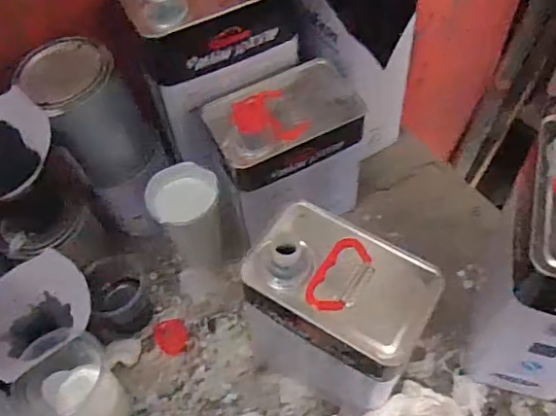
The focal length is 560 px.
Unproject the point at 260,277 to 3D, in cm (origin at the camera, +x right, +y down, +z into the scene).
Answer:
(-1.6, 6.4, 51.3)

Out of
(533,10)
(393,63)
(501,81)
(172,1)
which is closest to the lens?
(172,1)

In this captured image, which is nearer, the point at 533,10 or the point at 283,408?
the point at 283,408

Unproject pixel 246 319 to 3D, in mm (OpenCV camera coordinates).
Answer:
(-39, 136, 681)

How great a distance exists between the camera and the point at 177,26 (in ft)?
1.871

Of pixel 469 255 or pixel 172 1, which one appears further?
pixel 469 255

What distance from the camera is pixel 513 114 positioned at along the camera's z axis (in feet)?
3.322

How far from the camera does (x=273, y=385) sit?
2.086ft

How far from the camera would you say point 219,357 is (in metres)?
0.662

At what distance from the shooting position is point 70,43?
0.582 meters

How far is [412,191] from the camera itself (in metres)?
0.773

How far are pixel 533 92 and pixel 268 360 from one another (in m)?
0.673

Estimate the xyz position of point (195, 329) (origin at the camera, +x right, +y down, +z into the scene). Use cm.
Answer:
(-10.1, 14.9, 68.3)

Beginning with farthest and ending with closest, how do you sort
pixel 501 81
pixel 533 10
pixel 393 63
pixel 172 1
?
pixel 501 81 → pixel 533 10 → pixel 393 63 → pixel 172 1

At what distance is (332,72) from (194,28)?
0.174 meters

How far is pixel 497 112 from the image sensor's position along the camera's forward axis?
1032 millimetres

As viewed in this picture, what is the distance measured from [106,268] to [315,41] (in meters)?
0.367

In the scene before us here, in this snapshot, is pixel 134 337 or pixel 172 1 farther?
pixel 134 337

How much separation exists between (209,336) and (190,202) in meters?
0.169

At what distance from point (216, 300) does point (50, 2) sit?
15.08 inches

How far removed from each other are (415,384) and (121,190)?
0.408 meters

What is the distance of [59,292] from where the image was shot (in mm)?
618

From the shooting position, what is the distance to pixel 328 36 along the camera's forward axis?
2.117ft
